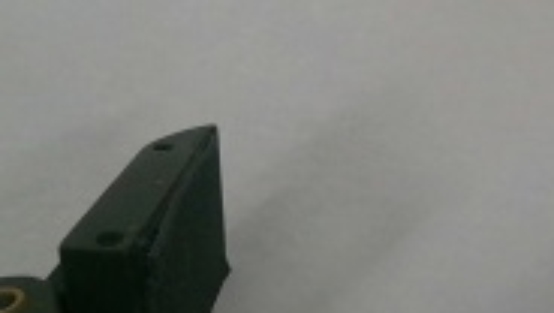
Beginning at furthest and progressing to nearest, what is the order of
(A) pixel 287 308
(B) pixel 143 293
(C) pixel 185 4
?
(C) pixel 185 4 → (A) pixel 287 308 → (B) pixel 143 293

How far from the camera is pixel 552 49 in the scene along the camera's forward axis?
0.562 feet

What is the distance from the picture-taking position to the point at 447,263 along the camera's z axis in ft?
0.467

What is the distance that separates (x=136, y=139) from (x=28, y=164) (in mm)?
21

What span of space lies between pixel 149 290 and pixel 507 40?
0.132 meters

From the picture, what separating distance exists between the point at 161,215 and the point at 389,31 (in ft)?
0.337

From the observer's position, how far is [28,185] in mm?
132

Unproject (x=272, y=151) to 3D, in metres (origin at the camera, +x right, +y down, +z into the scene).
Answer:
(-0.001, -0.001, 0.144)

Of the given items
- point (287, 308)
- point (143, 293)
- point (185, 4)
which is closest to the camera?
point (143, 293)

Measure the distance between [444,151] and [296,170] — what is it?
0.120ft

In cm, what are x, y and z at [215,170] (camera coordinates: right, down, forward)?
(-0.9, 0.2, 9.9)

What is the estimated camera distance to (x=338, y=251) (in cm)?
13.9

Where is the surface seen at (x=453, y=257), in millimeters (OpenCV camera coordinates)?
(40, 23, 143)

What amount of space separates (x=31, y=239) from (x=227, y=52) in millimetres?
57

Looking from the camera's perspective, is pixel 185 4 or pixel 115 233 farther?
pixel 185 4

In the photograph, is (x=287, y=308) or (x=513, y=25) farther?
(x=513, y=25)

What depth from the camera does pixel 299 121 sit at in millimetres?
148

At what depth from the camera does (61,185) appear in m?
0.133

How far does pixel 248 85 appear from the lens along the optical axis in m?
0.149

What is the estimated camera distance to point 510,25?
0.172 m

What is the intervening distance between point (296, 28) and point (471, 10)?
0.162 ft

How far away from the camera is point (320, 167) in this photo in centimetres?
14.5

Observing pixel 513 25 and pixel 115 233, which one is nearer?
pixel 115 233
